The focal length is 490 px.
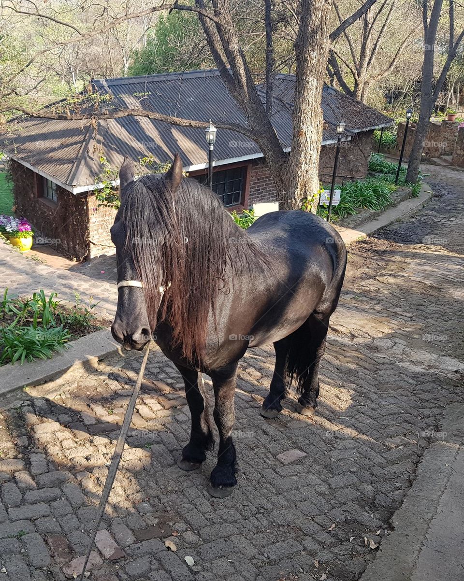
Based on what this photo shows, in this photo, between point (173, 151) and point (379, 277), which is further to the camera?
point (173, 151)

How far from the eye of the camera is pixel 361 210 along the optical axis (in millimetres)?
14477

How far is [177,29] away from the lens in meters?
23.6

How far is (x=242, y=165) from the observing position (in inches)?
569

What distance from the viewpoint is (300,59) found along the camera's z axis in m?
9.41

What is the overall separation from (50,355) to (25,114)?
6.62 meters

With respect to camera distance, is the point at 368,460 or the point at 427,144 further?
the point at 427,144

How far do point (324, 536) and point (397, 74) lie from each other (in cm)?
2944

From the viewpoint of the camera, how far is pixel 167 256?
8.91ft

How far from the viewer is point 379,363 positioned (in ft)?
19.9

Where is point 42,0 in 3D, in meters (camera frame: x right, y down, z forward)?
(-3.19, -4.90, 8.25)

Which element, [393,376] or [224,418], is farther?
[393,376]

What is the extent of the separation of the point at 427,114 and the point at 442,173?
588 cm

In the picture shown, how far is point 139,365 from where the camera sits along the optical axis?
17.5ft

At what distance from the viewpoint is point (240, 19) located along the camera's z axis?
1670cm

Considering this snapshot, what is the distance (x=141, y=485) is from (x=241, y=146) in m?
11.6

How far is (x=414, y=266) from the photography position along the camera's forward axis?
1040 centimetres

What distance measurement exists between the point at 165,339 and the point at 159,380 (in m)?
2.09

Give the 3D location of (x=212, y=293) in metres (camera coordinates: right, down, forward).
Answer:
(-0.13, 0.02, 3.13)

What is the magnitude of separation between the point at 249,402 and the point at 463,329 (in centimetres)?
400

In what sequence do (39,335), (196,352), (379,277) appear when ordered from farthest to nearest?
(379,277) > (39,335) > (196,352)

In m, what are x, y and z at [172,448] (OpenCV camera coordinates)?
(-0.51, 1.35, 4.17)

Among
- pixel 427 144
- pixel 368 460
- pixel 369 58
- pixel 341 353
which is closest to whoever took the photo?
pixel 368 460
